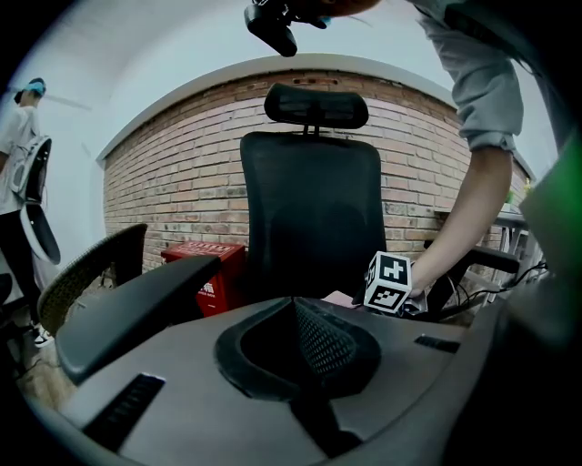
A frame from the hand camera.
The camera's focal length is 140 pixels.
### What's the camera's distance to the point at 179,191?
65.9 cm.

### What is the depth separation between the point at 341,132 and the point at 203,146, the farther of the two?
8.0 cm.

### The point at 177,185 — depth?
65.5 cm.

